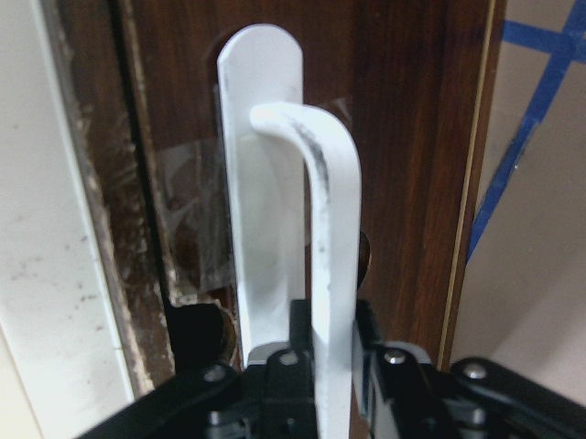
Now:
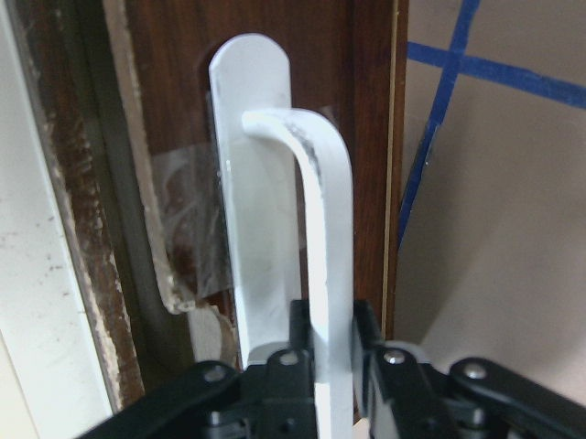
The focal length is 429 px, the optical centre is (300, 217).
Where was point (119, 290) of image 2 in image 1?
[163, 324]
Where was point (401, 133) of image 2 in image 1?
[486, 131]
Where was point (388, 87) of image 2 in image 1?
[479, 75]
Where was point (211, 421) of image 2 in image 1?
on the gripper
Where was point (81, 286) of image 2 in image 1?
[118, 320]
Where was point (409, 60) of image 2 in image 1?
[505, 44]
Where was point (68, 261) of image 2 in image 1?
[103, 289]
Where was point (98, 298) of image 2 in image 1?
[138, 336]
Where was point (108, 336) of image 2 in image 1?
[148, 378]
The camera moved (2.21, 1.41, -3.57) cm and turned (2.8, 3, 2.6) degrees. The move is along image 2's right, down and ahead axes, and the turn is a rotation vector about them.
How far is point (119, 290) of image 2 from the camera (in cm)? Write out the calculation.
In image 1: (163, 324)
Lens distortion: small
Corrected for the turn = (163, 324) rotated by (-2.8, -3, -2.6) degrees = (141, 356)
Disparity in y = 356 − 290 = 66 px
Pixels from centre = 356 − 217 = 139 px
Depth = (focal length × move down − pixels from centre × move ahead) / disparity = (429 × 1.41 − 139 × (-3.57)) / 66 = (604.89 − (-496.23)) / 66 = 1101.12 / 66 = 16.7 cm
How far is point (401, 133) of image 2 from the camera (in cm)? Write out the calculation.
In image 1: (486, 131)
Lens distortion: small
Corrected for the turn = (486, 131) rotated by (-2.8, -3, -2.6) degrees = (455, 147)
Disparity in x = 455 − 401 = 54 px
Pixels from centre = 455 − 300 = 155 px
Depth = (focal length × move right − pixels from centre × move ahead) / disparity = (429 × 2.21 − 155 × (-3.57)) / 54 = (948.09 − (-553.35)) / 54 = 1501.44 / 54 = 27.8 cm
